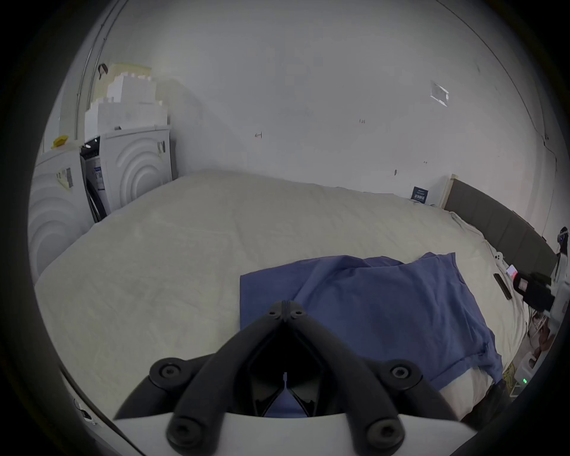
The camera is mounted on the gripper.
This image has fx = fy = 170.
Question: Along the viewing direction, how far away is the surface at <284, 158> in cm? Roughly is fine.
Answer: 101 cm

Question: Depth comparison between the surface at <415, 255> and the surface at <194, 128>: which is farther?
Answer: the surface at <194, 128>

Question: In this picture, how far from the camera is the surface at <176, 316> in cm? Roughly is fine.
Answer: 20 cm

Question: What's the camera's distance to the surface at <246, 121> in cm? Roughly is fine.
Answer: 89 cm

Question: From this vantage point, how far off is the surface at <359, 169> in cm? Roughly is fine.
Answer: 102 cm

Question: depth from camera for the surface at <290, 175>
Answer in cm. Roughly is fine.
Answer: 106 cm

Question: How far is the surface at <284, 158> to the surface at <194, 128> in cm? Roughly is fine.
Answer: 66 cm

Question: Let me check the distance from the surface at <290, 175> to the surface at <176, 316>. Answer in cm. Roughly is fine.
Answer: 100 cm

